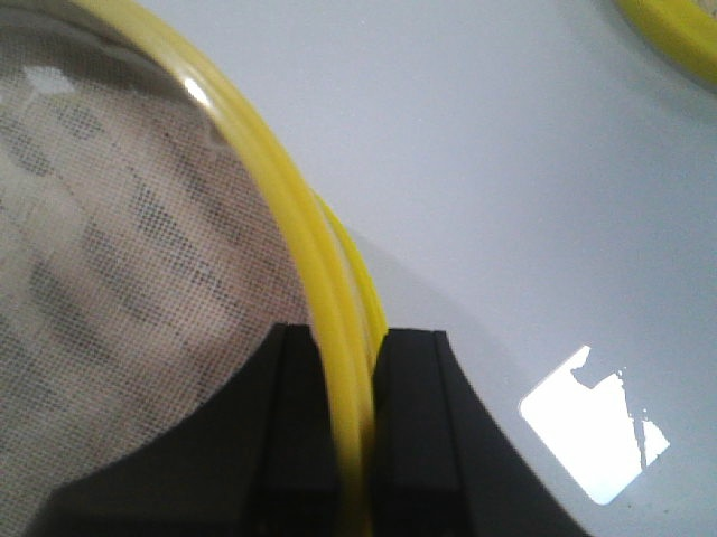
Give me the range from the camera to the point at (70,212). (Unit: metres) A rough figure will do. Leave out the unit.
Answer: 0.15
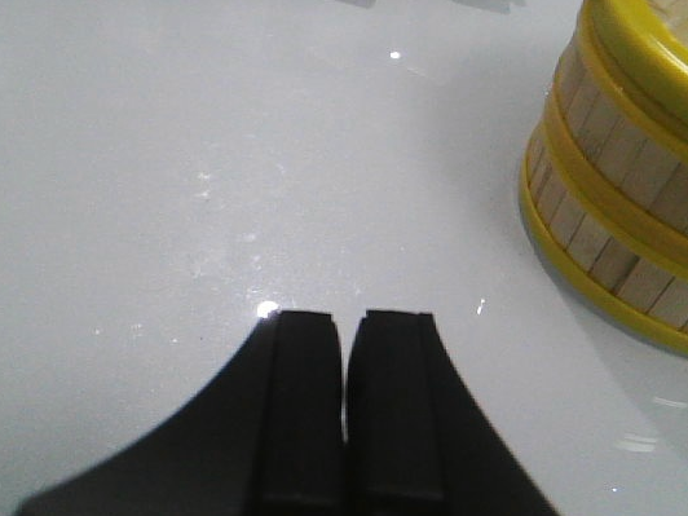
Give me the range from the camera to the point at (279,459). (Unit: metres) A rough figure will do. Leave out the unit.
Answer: 0.08
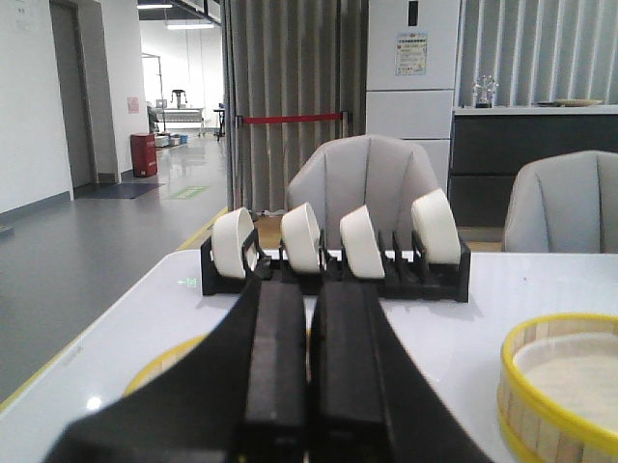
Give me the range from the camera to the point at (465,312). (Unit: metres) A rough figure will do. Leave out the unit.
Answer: 0.67
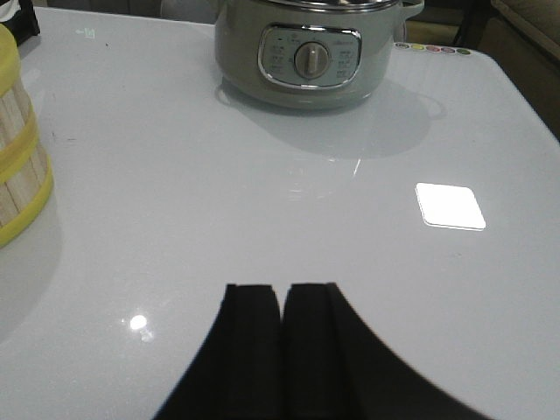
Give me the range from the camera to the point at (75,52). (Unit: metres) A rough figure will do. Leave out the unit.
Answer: 0.66
